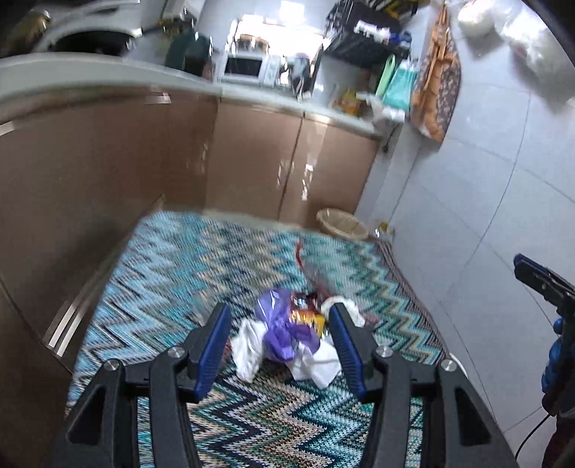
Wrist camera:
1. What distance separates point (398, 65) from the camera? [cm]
around 85.4 cm
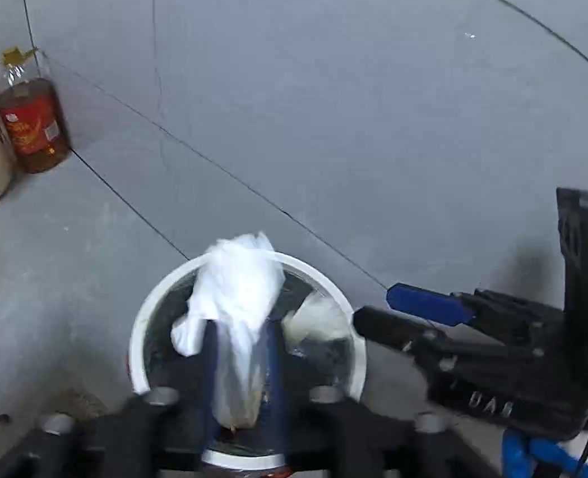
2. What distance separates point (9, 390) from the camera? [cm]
around 42.6 cm
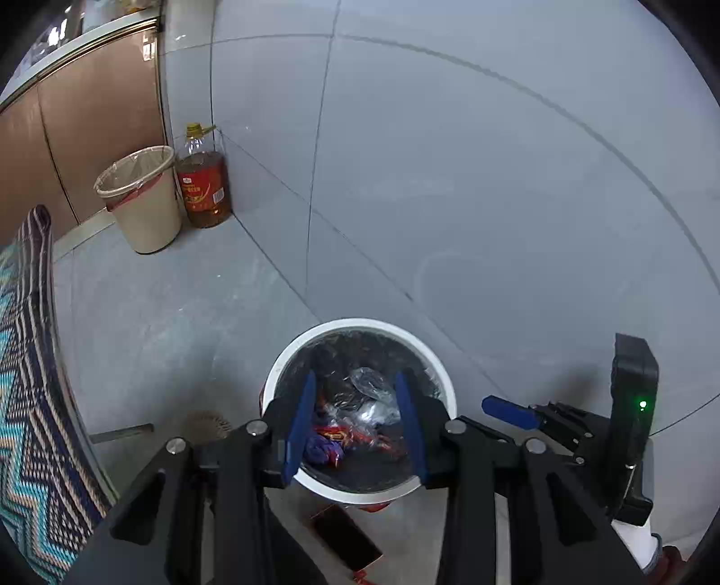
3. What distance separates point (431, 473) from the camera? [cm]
around 6.6 cm
